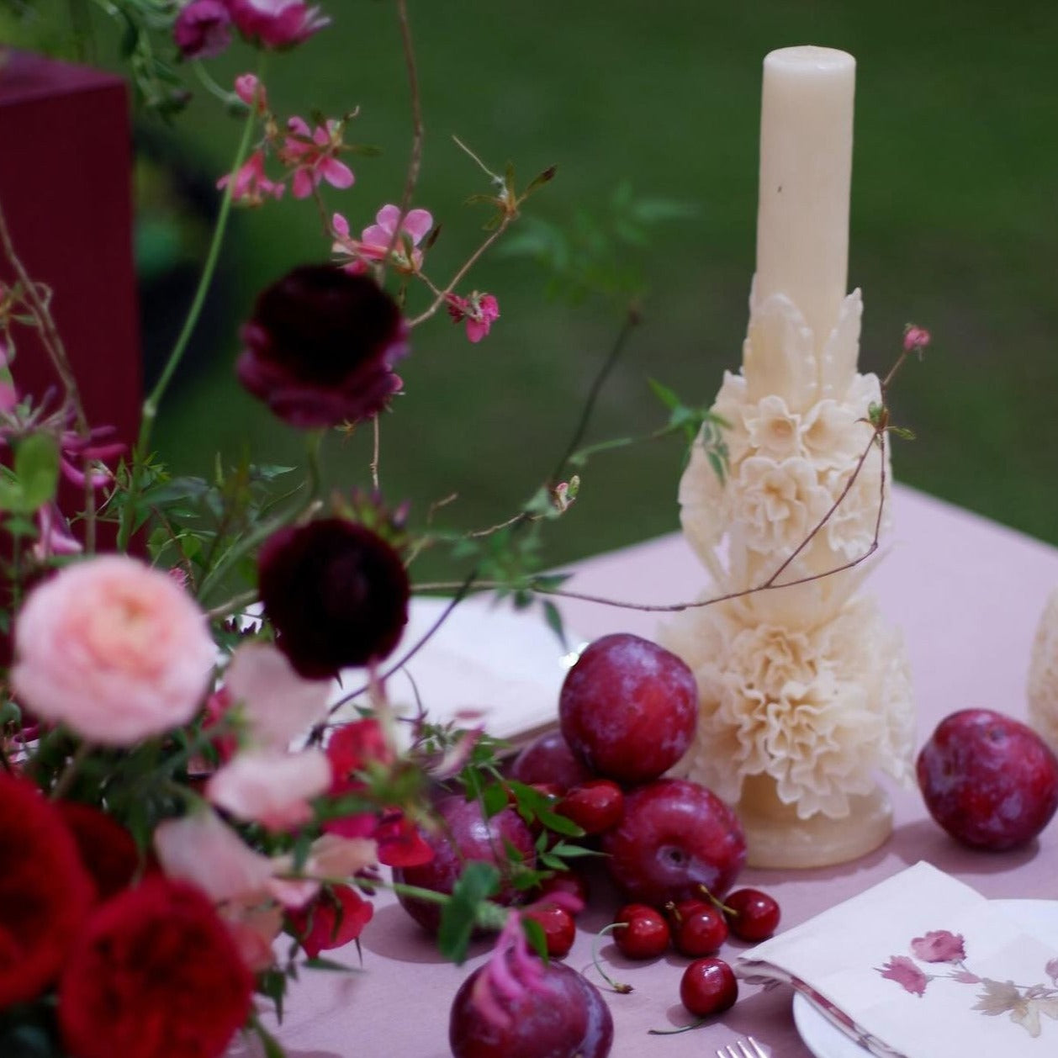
the carved floral candle at x=772, y=505 length: 12.1 inches
grip width for the carved floral candle at x=772, y=505: 3.0 inches
further back: the carved floral candle at x=772, y=505 or the green stem at x=185, y=331: The carved floral candle
3D dist the green stem at x=185, y=331 to the carved floral candle at x=772, y=505: 11.9 inches
estimated width of the dark red plum at x=628, y=708: 2.0 inches
